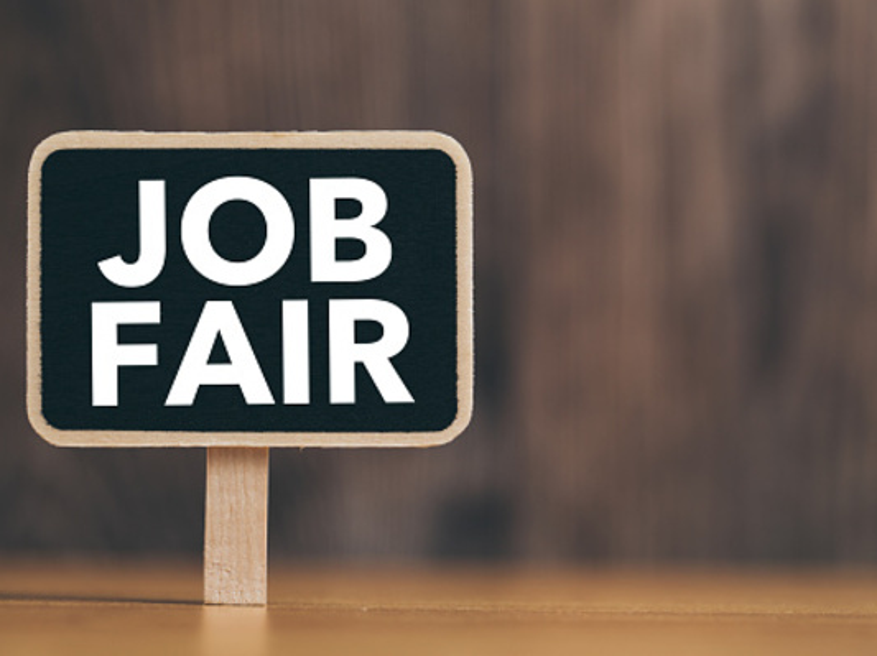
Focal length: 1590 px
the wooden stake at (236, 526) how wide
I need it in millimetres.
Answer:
10
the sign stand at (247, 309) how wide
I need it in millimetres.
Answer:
71
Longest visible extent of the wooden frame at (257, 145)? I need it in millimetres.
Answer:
72
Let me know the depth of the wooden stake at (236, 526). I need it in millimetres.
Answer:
252
